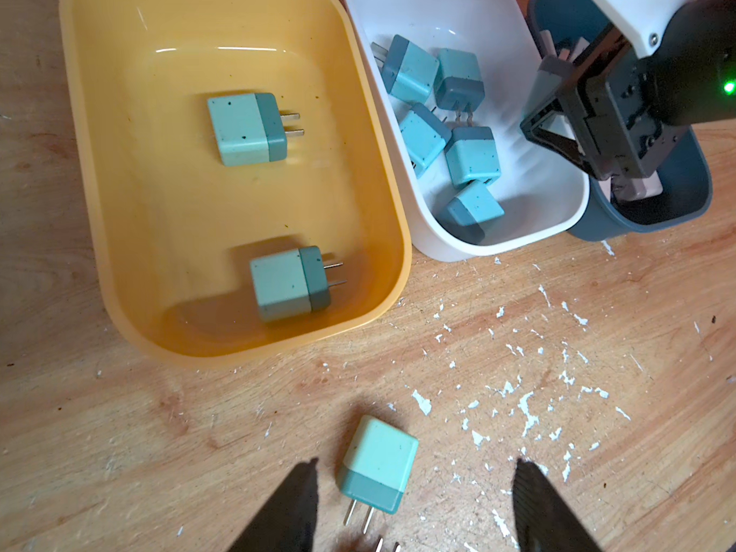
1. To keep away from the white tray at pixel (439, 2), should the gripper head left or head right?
left
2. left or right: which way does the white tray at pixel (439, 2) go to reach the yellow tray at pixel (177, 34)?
left
